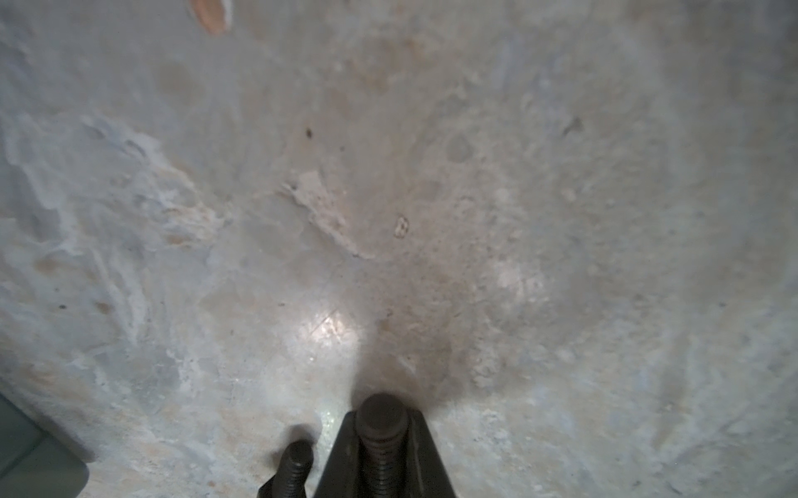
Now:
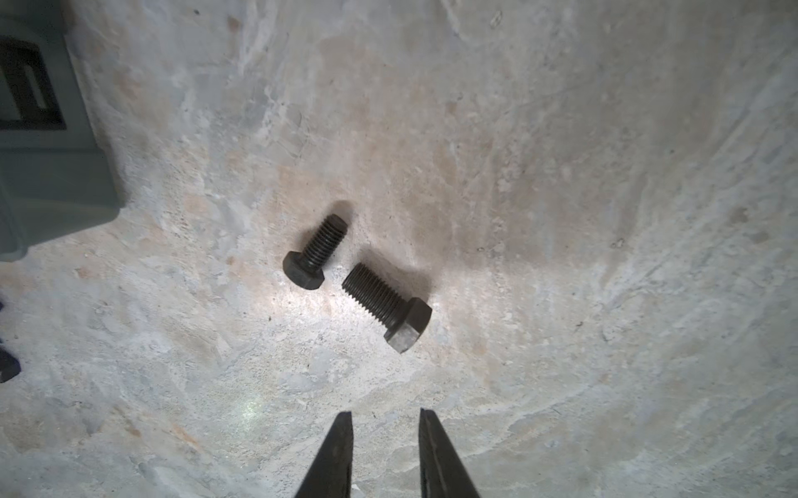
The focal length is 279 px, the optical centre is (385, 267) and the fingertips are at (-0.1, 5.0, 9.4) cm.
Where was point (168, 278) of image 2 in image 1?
out of view
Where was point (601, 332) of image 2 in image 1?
[670, 487]
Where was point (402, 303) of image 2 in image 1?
out of view
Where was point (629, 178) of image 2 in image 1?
[660, 343]
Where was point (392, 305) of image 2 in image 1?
out of view
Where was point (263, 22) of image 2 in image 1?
[131, 298]
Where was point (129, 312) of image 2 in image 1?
out of view
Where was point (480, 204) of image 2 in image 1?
[460, 402]
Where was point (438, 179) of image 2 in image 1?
[398, 389]
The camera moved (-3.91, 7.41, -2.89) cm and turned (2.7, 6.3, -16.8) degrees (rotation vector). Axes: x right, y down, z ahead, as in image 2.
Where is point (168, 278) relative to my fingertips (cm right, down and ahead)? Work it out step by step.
In image 1: out of view, so can't triangulate
Estimated depth ≈ 15.3 cm
Right of the camera = (x - centre x) * depth / focal length = (168 - 385) * 15.3 / 279 = -11.9 cm
Down from the camera = (y - centre y) * depth / focal length = (278 - 267) * 15.3 / 279 = 0.6 cm
Offset = (right, down, depth) - fingertips = (-11.9, 0.6, 15.3) - (-0.1, 5.0, 9.4) = (-11.8, -4.4, 5.9) cm
Between the fingers? no
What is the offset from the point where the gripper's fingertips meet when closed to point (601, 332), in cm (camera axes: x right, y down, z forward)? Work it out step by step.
In image 1: (670, 487)
Lens distortion: small
Without the rotation = (670, 487) rotated by (-2.7, -6.3, 16.8) degrees = (553, 555)
Shift in y = 555 - 332 = 223 px
Pixels from centre = 555 - 267 = 288 px
Depth = (focal length * move down - pixels from centre * move ahead) / shift = (279 * 7.41 - 288 * (-2.89)) / 223 = (2067.39 - (-832.32)) / 223 = 2899.71 / 223 = 13.0 cm
Right of the camera ≈ 10.1 cm
Down from the camera ≈ 2.8 cm
Offset = (right, down, depth) - fingertips = (10.1, 2.8, 13.0) - (-0.1, 5.0, 9.4) = (10.2, -2.2, 3.6) cm
Between the fingers? no
